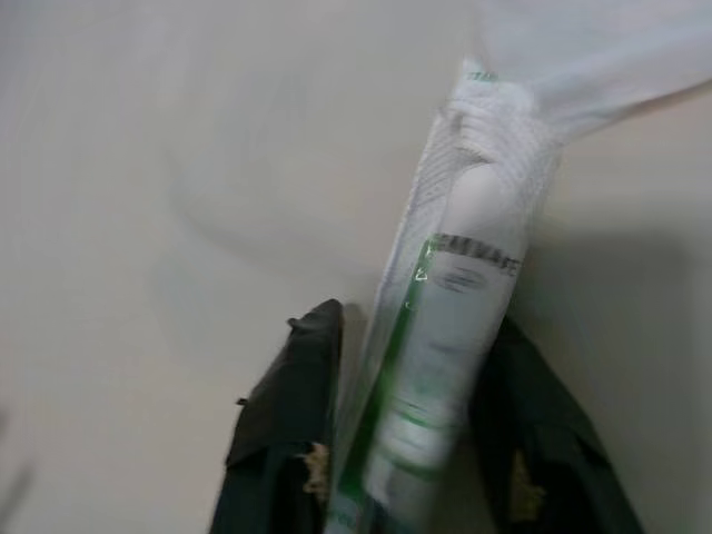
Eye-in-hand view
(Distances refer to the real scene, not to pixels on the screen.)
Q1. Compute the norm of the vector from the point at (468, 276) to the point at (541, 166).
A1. 2.3 centimeters

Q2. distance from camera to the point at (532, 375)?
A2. 6.8 centimeters

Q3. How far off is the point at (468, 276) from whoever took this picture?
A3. 8.4 centimeters

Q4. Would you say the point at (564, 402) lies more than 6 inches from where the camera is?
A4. No

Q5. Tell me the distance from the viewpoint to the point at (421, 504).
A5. 7.8 centimeters

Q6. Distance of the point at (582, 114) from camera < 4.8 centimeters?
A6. No

